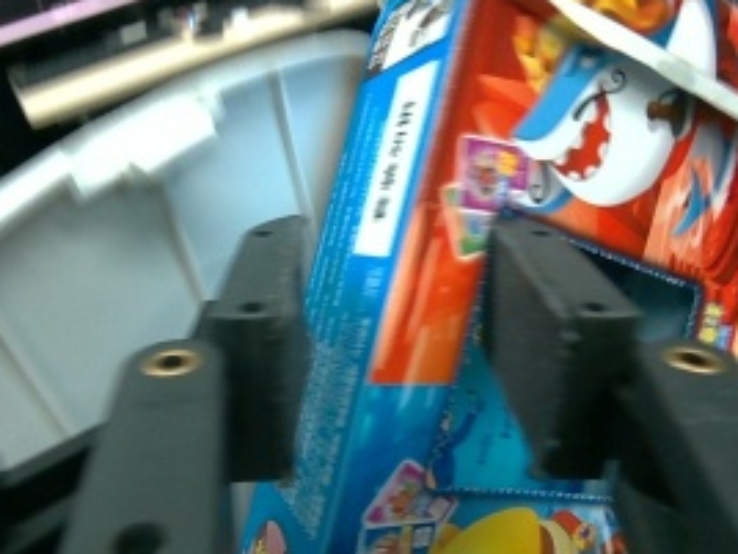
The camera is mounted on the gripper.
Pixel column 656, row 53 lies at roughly 116 millimetres from the camera.
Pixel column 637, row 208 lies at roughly 126 millimetres from the camera.
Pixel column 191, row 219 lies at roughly 105 millimetres from the camera.
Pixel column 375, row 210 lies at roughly 107 millimetres from the camera.
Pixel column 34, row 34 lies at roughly 1545 millimetres from the camera.
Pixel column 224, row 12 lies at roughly 1712 millimetres from the camera.
